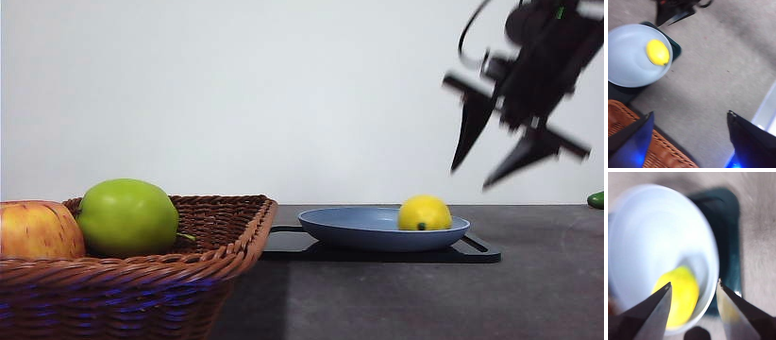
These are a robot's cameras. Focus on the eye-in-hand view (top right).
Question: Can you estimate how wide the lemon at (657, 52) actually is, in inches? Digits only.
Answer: 2.3

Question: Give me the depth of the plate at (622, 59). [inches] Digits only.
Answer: 18.1

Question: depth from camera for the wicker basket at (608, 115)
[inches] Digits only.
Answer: 14.5

